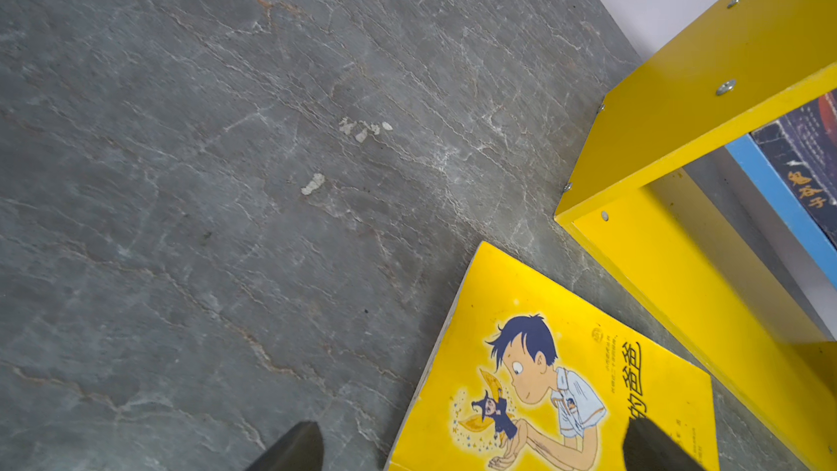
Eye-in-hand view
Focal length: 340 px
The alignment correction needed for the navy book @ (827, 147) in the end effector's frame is 22.0 centimeters right and 4.8 centimeters up.
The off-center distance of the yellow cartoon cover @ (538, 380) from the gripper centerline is 4.8 centimeters right.
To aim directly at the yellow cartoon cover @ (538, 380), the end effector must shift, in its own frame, down.
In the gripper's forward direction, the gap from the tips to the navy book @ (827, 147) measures 14.3 centimeters.
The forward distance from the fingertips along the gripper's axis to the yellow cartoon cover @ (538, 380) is 9.7 centimeters.
